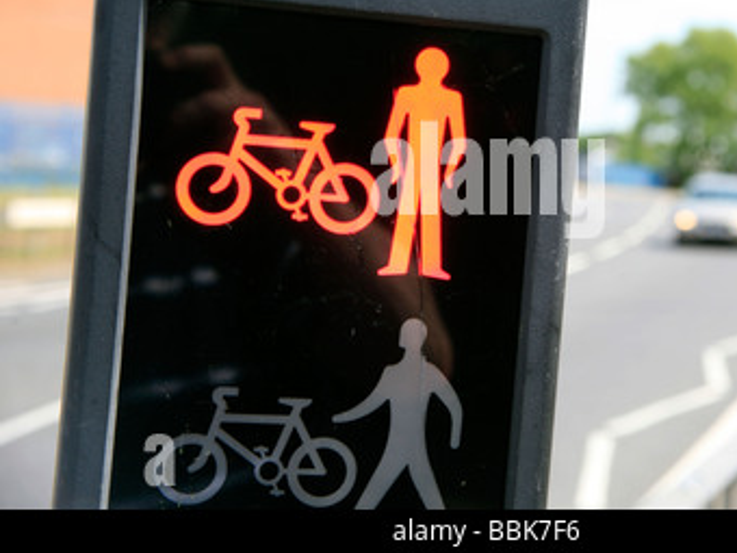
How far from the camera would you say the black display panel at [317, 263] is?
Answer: 72.7 cm.
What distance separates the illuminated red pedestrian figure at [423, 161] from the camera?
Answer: 73.1 cm.
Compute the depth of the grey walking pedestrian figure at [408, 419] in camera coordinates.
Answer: 73.5 cm.
